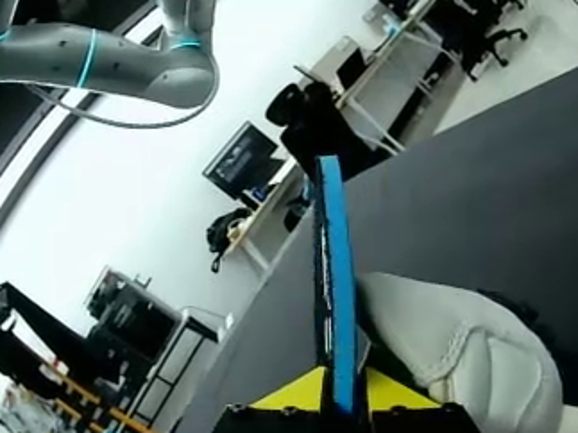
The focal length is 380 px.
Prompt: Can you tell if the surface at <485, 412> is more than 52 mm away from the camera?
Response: Yes

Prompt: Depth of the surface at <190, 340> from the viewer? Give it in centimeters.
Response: Somewhere near 291.1 cm.

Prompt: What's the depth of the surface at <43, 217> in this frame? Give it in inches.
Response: 106.9 in from the camera.

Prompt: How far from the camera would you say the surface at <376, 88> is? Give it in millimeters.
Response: Its depth is about 3659 mm.

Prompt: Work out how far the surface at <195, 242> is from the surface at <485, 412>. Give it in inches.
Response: They're about 119.8 in apart.

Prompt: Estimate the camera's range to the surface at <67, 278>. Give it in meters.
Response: 2.699 m, roughly.

